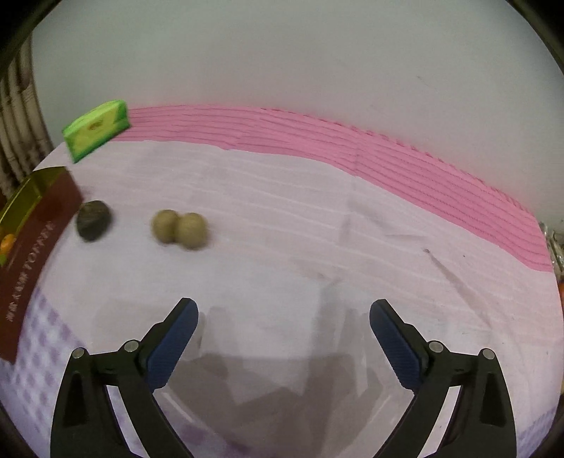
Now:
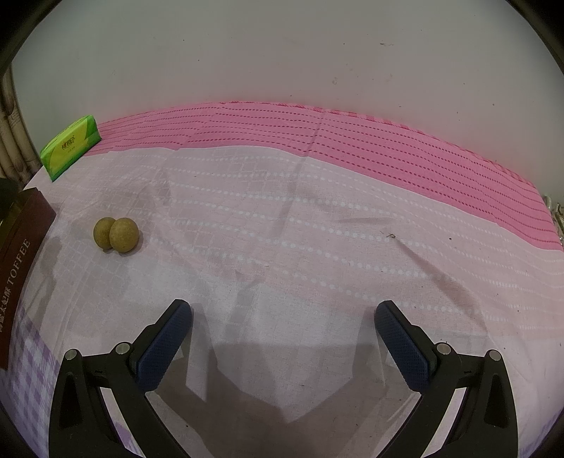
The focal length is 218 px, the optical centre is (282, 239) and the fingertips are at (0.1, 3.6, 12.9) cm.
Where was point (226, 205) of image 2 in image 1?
[293, 212]
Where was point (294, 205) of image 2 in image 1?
[352, 218]
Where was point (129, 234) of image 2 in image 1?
[202, 230]
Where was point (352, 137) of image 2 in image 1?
[387, 161]
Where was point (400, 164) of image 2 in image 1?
[426, 189]
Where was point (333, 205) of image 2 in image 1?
[382, 222]
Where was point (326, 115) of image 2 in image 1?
[363, 135]
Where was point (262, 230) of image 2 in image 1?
[331, 238]
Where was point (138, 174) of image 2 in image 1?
[190, 169]
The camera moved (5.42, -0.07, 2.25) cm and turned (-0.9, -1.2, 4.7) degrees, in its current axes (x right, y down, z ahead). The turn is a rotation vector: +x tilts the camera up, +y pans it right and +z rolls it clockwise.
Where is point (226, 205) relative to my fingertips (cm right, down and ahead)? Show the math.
Match in image 1: (293, 212)
Lens distortion: small
With the camera's turn undone = (293, 212) rotated by (0.9, 1.2, -4.7) degrees = (295, 207)
Shift in x = 295 - 226 = 69 px
Pixels from centre = 295 - 282 = 13 px
Depth = (focal length * move right - pixels from centre * move ahead) / shift = (218 * 5.42 - 13 * 2.25) / 69 = (1181.56 - 29.25) / 69 = 1152.31 / 69 = 16.7 cm
Right of the camera = (x - centre x) * depth / focal length = (226 - 282) * 16.7 / 218 = -4.3 cm
Down from the camera = (y - centre y) * depth / focal length = (205 - 239) * 16.7 / 218 = -2.6 cm
From the fingertips = (right, down, depth) - fingertips = (-4.3, -2.6, 16.7) - (0.1, 3.6, 12.9) = (-4.4, -6.2, 3.8) cm
Is that point where the fingertips would close? no
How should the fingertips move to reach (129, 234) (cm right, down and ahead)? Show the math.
Match in image 1: (202, 230)
Lens distortion: too large to triangulate
Depth ~ 12.5 cm
Right of the camera ~ -10.7 cm
Down from the camera ~ -0.3 cm
From the fingertips = (right, down, depth) - fingertips = (-10.7, -0.3, 12.5) - (0.1, 3.6, 12.9) = (-10.8, -3.9, -0.4) cm
Is that point where the fingertips would close? no
